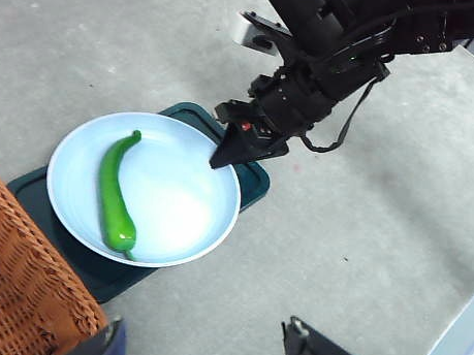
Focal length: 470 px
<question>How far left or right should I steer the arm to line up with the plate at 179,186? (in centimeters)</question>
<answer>3.2 centimeters left, roughly.</answer>
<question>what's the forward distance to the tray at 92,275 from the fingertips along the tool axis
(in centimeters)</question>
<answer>The tray at 92,275 is 30.2 centimeters ahead.</answer>
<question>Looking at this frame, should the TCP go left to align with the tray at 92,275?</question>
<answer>Yes.</answer>
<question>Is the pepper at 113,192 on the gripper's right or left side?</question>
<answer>Should be left.</answer>
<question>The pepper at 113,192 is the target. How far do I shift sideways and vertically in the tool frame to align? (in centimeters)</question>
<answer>You'd move 9.9 centimeters left and 5.5 centimeters down.</answer>
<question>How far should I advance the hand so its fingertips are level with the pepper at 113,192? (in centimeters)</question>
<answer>The pepper at 113,192: 36.4 centimeters.</answer>
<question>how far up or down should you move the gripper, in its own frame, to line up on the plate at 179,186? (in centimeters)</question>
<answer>Shift 5.9 centimeters down.</answer>
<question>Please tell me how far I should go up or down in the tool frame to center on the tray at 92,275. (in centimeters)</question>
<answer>Go 12.1 centimeters down.</answer>
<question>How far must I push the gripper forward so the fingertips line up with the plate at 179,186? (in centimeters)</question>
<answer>About 41.0 centimeters.</answer>
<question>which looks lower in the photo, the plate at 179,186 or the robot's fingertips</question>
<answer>The robot's fingertips are lower in the photo.</answer>
